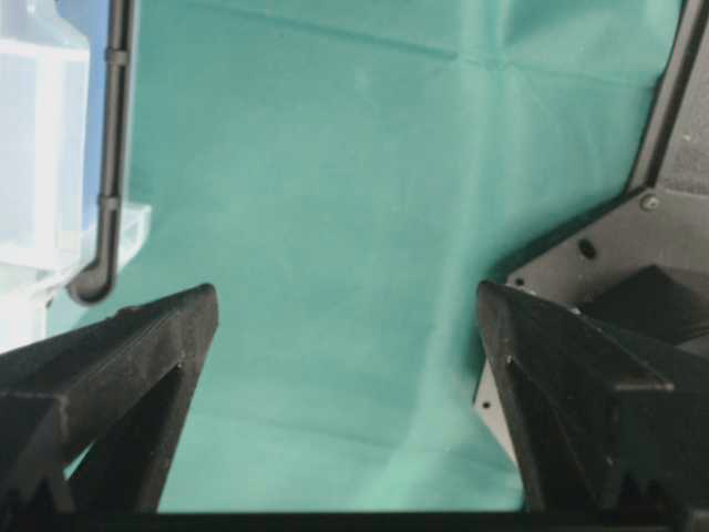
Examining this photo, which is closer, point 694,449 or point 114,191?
point 694,449

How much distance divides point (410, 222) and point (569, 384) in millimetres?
302

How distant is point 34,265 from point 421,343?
0.24 m

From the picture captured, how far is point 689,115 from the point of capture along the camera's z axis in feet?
1.22

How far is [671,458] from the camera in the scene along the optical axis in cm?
8.0

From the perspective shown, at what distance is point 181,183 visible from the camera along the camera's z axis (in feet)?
1.32

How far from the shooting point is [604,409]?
97mm

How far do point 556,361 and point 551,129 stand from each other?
29.9 cm

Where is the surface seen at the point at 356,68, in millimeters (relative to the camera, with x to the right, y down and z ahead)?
(3, -110, 379)

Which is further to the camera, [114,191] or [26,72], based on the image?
[114,191]

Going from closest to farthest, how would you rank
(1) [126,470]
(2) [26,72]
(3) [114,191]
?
(1) [126,470], (2) [26,72], (3) [114,191]

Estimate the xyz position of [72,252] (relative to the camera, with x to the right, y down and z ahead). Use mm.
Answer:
(-99, -9, 256)

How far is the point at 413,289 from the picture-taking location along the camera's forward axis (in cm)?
42.1

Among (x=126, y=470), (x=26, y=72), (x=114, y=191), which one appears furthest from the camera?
(x=114, y=191)

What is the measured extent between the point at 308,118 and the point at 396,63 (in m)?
0.06

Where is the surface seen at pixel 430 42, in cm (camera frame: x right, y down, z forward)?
(4.2, -12.1, 37.4)

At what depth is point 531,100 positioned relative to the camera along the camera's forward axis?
1.254ft

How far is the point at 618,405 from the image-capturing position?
0.304ft

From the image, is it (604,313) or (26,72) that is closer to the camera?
(26,72)

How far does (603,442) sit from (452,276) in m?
0.32

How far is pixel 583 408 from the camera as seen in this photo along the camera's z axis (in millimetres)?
104

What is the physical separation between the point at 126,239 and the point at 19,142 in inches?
5.97

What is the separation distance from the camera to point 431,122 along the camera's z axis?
388 mm
